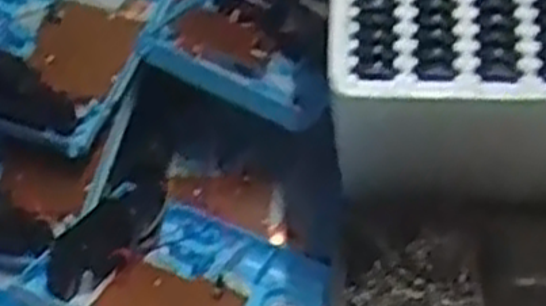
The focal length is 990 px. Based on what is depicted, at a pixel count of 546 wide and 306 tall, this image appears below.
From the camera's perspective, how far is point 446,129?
56.9 centimetres

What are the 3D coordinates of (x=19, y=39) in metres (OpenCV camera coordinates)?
(-0.184, -0.082, 0.721)

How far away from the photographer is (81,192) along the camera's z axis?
26.03 inches

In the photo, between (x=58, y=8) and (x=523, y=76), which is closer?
(x=523, y=76)

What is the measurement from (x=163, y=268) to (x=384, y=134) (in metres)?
0.16

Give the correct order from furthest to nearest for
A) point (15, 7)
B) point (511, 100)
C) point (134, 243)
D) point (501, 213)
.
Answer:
point (15, 7) → point (501, 213) → point (134, 243) → point (511, 100)

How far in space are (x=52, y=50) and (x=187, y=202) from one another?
14.6 cm

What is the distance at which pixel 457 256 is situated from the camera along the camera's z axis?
60.0 centimetres

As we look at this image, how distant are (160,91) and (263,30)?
0.13 meters

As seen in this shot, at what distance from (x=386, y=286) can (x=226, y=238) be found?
11.0 cm

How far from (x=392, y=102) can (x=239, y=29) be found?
0.882 ft

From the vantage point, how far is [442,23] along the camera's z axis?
0.56 metres

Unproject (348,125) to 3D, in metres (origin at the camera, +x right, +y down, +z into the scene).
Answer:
(0.043, -0.016, 0.562)

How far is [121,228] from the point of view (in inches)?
23.07

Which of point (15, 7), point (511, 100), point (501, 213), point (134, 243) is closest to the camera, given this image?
point (511, 100)

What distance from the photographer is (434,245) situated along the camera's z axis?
1.951 feet

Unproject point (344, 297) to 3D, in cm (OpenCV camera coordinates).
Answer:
(4.2, 8.4, 57.7)

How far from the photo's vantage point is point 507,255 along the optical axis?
0.66 m

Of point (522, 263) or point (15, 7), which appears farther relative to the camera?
point (15, 7)

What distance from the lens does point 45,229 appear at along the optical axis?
0.65 metres

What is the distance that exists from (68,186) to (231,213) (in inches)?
4.34

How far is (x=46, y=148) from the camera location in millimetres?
660

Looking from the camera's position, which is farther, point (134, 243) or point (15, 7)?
point (15, 7)
